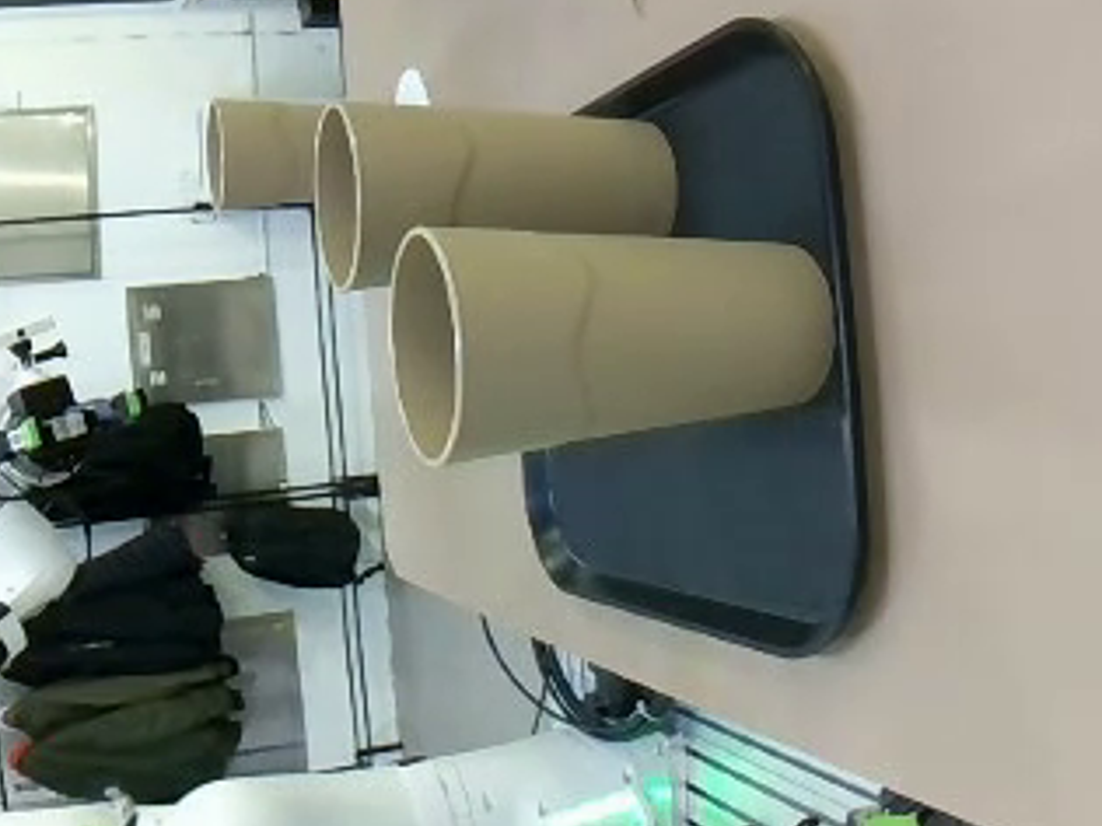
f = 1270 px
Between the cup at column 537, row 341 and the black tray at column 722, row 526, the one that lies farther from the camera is the black tray.
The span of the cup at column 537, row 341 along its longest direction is 17.1 centimeters.
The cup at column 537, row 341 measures 7.0 centimeters across.
